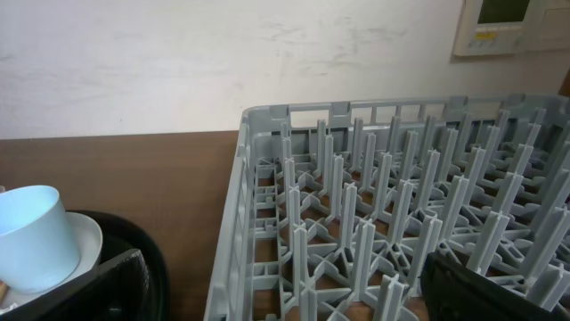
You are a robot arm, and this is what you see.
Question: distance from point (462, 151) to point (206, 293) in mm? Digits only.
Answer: 410

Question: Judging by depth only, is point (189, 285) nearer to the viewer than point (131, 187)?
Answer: Yep.

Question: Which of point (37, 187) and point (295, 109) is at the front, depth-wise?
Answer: point (37, 187)

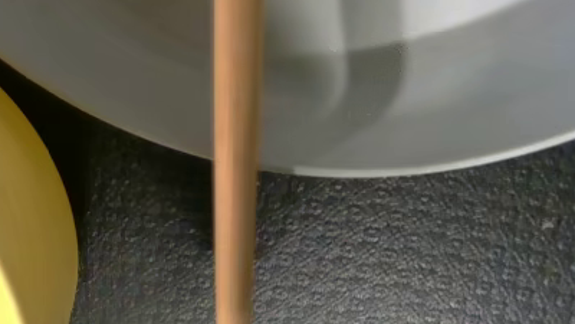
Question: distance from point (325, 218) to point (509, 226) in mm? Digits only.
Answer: 41

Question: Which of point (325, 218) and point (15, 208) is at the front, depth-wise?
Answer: point (15, 208)

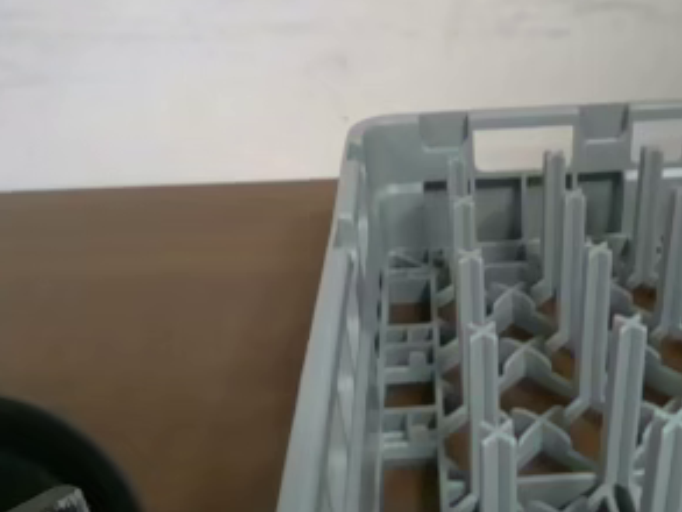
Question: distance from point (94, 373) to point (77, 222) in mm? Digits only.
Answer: 212

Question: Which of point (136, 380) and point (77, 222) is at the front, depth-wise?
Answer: point (136, 380)

